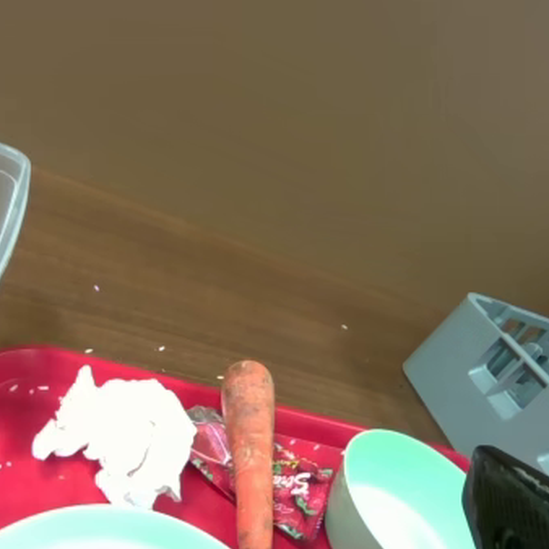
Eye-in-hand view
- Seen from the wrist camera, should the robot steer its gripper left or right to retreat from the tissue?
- Right.
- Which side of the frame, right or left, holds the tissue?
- Left.
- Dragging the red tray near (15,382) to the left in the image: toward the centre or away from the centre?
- Away from the centre.
